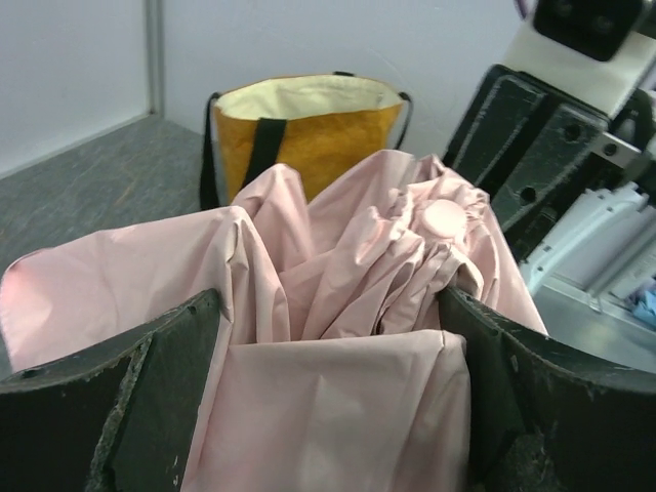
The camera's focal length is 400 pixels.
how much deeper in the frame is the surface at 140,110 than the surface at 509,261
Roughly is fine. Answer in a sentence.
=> Depth difference is 73cm.
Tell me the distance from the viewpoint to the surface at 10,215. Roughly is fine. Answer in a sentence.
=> I'd say 58cm.
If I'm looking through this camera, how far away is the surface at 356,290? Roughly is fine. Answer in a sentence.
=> It's about 14cm away.
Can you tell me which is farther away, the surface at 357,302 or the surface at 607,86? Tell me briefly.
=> Probably the surface at 607,86.
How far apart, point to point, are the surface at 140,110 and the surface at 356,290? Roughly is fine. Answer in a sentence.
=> The distance is about 92cm.
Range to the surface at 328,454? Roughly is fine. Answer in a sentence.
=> It's about 11cm away.
